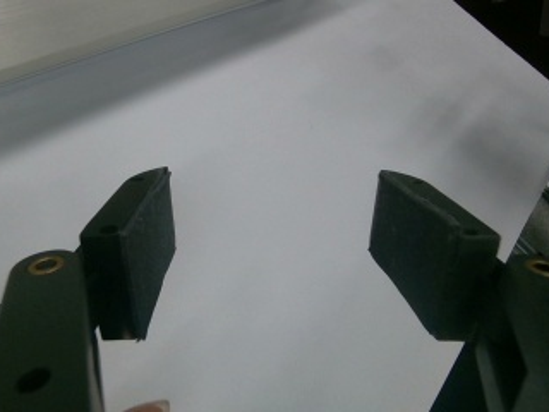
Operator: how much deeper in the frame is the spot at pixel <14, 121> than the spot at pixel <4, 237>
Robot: 30mm
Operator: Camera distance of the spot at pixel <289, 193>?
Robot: 258mm
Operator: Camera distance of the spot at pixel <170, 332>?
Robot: 186mm
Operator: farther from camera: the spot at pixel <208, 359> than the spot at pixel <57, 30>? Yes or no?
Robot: No
